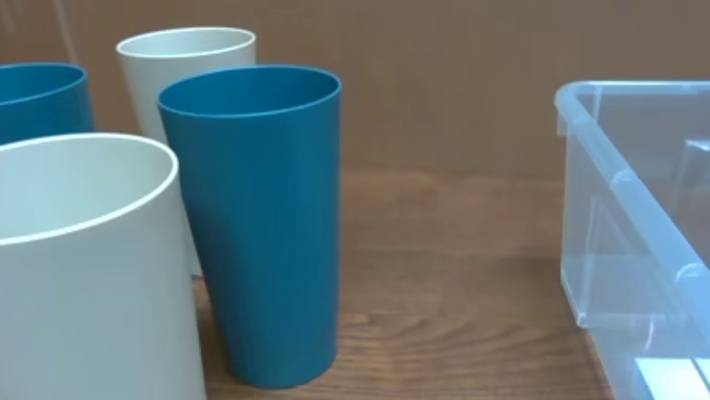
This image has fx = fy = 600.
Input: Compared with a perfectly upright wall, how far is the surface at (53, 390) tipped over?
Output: 3 degrees
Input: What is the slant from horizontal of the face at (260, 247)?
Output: 85 degrees
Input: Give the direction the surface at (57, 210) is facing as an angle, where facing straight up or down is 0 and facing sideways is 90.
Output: 80 degrees
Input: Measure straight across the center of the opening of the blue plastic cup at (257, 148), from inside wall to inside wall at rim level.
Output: 0.086 m
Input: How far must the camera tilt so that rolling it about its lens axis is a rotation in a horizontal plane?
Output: 65 degrees
